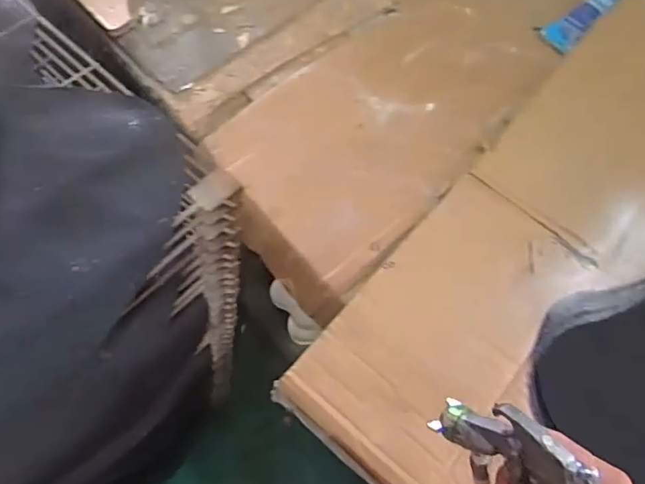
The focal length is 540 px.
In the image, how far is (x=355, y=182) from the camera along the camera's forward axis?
89.2cm

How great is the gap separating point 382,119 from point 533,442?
64.7cm

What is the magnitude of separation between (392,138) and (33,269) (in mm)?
649

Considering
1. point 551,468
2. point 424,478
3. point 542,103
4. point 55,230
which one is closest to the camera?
point 551,468

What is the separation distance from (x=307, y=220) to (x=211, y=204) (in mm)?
421

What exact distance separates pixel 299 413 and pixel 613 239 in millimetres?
522

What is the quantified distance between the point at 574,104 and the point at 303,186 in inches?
17.03

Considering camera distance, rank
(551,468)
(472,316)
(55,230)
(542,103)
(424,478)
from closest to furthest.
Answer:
(551,468) < (55,230) < (424,478) < (472,316) < (542,103)

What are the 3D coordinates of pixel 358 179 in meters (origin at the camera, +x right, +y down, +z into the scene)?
(0.056, -0.100, 0.894)

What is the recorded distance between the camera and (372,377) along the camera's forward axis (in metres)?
0.74

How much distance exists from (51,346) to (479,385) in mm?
553

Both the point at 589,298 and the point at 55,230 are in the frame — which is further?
the point at 589,298

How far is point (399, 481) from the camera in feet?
2.21

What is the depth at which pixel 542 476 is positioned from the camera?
0.38 metres

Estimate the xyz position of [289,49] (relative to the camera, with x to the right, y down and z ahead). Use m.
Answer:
(-0.062, -0.340, 0.967)

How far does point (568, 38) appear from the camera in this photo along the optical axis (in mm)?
1053

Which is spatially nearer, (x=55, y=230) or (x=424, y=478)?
(x=55, y=230)

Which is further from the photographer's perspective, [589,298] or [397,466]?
[589,298]

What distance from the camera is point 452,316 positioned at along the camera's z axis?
0.78 metres

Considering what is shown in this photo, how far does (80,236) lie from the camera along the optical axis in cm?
41.8

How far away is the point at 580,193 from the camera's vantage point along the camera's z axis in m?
0.86

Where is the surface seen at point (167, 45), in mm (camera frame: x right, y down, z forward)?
(-274, -343, 932)

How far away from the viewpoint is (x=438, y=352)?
0.76 m
